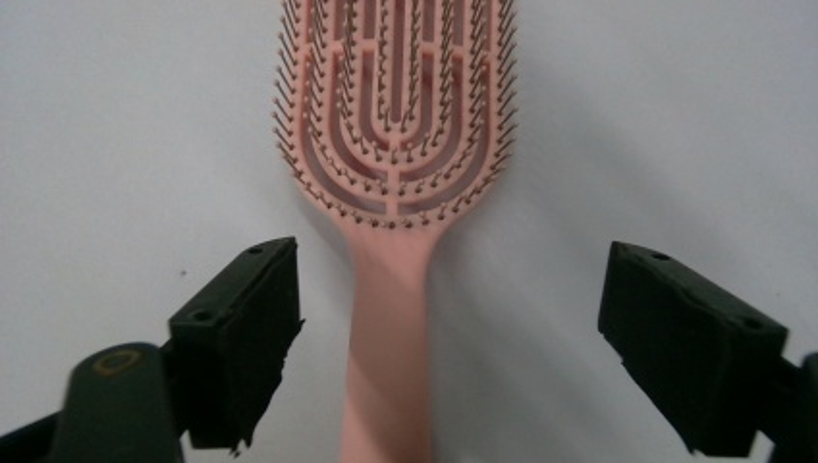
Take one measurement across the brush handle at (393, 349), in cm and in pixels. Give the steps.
Physical span ≈ 2.2 cm
Opposite edges: (350, 349), (428, 350)
Apparent span = √((428 - 350)² + (350 - 349)²) = 78 px
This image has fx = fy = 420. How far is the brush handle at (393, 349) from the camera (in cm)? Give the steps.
Depth = focal length × physical span / apparent span = 420 × 2.2 / 78 = 11.8 cm
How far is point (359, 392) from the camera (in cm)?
11.9
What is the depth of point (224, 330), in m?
0.06
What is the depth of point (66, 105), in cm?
13.9
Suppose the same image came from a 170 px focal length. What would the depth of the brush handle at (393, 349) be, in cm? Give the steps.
Depth = focal length × physical span / apparent span = 170 × 2.2 / 78 = 4.8 cm
